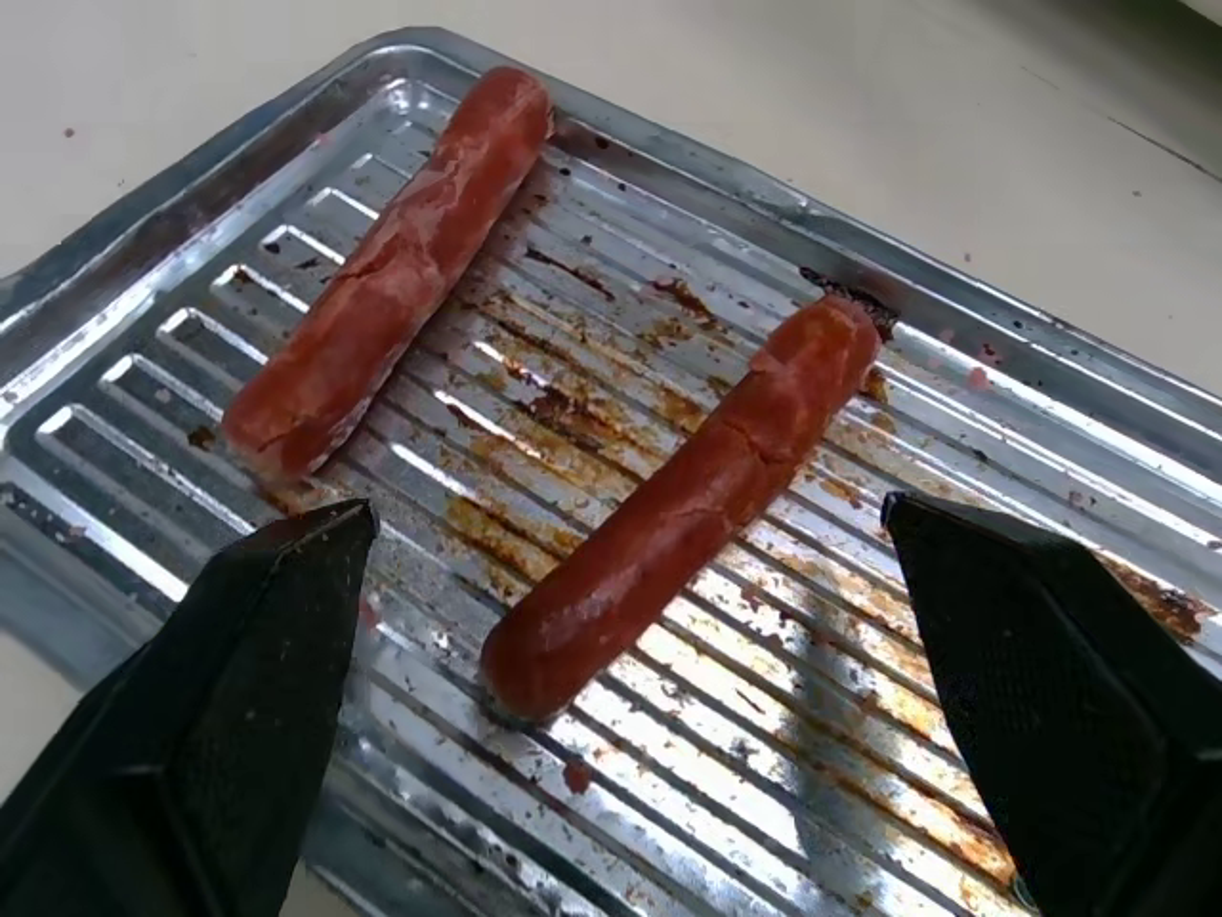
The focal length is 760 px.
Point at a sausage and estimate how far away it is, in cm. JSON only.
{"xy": [688, 503], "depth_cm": 11.4}
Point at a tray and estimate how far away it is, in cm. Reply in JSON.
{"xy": [170, 190], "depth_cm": 14.5}
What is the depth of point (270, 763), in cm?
6.8
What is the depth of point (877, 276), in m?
0.150
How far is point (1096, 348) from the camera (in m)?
0.142
